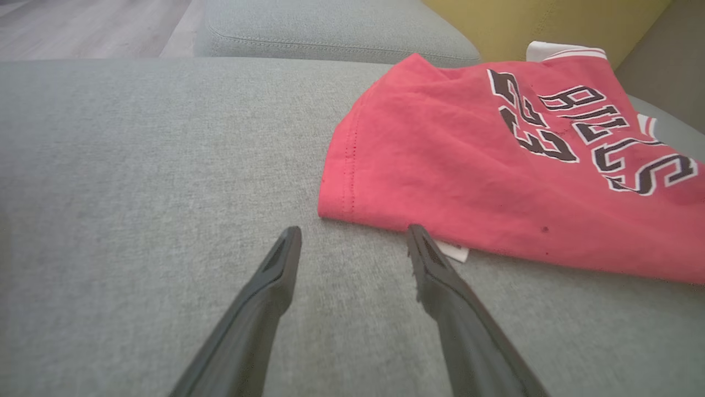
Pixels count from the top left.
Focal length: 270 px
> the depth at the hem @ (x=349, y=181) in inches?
5.6 in
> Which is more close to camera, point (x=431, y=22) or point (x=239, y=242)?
point (x=239, y=242)
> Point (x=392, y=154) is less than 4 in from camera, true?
no
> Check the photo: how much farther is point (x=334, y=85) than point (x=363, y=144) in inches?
3.6 in
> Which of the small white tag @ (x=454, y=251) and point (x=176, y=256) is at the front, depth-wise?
point (x=176, y=256)
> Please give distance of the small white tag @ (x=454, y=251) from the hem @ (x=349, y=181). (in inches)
2.6 in
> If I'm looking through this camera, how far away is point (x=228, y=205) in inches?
5.4 in
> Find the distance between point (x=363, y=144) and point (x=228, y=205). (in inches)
3.1 in
